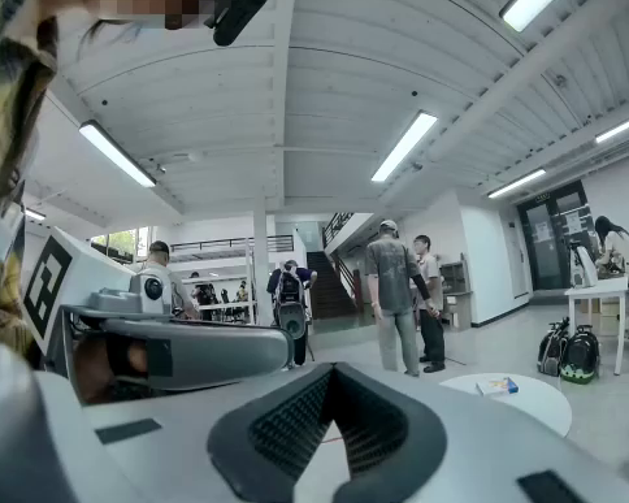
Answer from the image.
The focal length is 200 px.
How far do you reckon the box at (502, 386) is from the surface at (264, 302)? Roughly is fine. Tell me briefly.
The real-world distance between the box at (502, 386) and the surface at (264, 302) is approximately 3.2 meters.
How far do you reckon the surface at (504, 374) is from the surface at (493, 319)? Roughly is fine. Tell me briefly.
The real-world distance between the surface at (504, 374) and the surface at (493, 319) is approximately 3.8 meters.
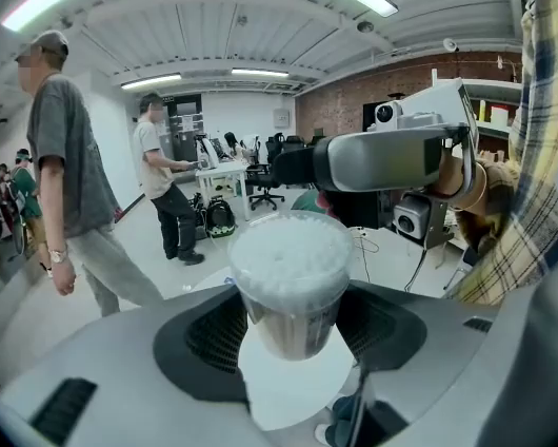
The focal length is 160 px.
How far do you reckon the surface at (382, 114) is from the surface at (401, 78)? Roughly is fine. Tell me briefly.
The real-world distance between the surface at (382, 114) and the surface at (401, 78) is approximately 3.2 meters.
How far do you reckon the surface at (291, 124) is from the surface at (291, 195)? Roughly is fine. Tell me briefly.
The real-world distance between the surface at (291, 124) and the surface at (291, 195) is approximately 3.3 meters.
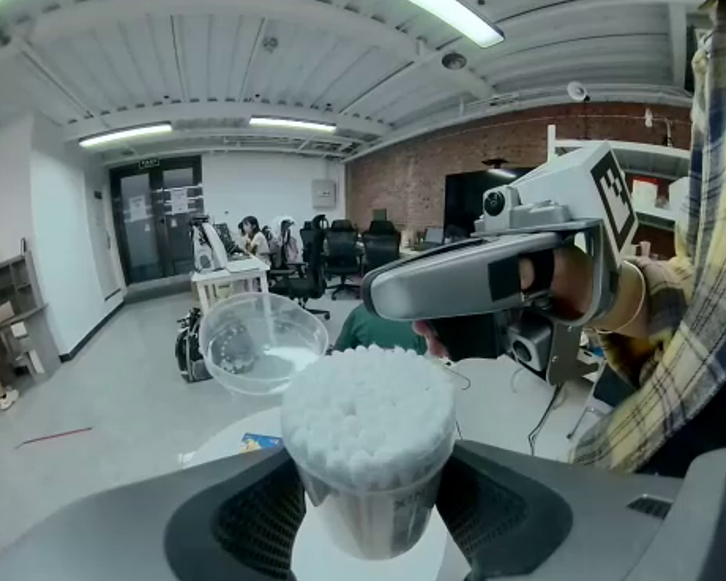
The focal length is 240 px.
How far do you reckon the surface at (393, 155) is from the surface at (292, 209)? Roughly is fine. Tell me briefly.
The real-world distance between the surface at (393, 155) and the surface at (292, 209) is approximately 2.4 meters.
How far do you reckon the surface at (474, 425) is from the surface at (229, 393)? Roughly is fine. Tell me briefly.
The real-world distance between the surface at (474, 425) and the surface at (229, 393) is approximately 1.7 meters.
